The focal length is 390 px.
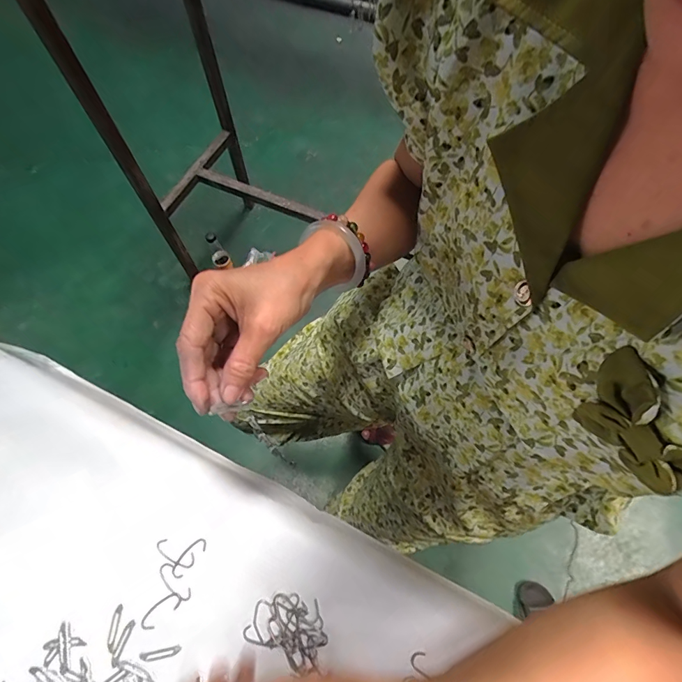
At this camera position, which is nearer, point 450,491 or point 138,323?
point 450,491

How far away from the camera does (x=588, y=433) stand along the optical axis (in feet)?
0.848

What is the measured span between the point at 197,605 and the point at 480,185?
1.325 ft

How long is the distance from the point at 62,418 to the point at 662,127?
1.702ft

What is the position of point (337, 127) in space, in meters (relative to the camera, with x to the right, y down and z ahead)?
(-0.013, -0.906, 1.668)

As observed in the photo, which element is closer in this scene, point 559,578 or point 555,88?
point 555,88

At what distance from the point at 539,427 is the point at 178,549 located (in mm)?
325

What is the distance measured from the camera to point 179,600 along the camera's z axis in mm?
341

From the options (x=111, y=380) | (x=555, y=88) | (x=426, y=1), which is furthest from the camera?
(x=111, y=380)

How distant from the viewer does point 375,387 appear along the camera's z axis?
1.609 ft

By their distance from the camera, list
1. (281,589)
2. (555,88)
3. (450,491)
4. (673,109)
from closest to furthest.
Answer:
(673,109) → (555,88) → (281,589) → (450,491)

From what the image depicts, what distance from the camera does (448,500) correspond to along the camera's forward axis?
0.464m

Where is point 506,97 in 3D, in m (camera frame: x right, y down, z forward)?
(0.094, -0.138, 0.223)

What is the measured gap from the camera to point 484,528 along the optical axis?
0.453 meters

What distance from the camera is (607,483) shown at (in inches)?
10.96

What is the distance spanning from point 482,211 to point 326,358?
326 millimetres

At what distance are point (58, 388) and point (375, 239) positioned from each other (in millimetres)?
372

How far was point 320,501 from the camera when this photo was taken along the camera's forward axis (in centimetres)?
112.6

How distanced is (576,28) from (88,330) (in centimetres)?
156.4

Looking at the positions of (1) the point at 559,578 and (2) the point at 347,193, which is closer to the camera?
(1) the point at 559,578

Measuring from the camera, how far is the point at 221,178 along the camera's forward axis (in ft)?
3.872

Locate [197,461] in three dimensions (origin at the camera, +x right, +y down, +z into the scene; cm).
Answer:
(-14.3, 12.1, 39.2)

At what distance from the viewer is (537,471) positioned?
1.198 ft
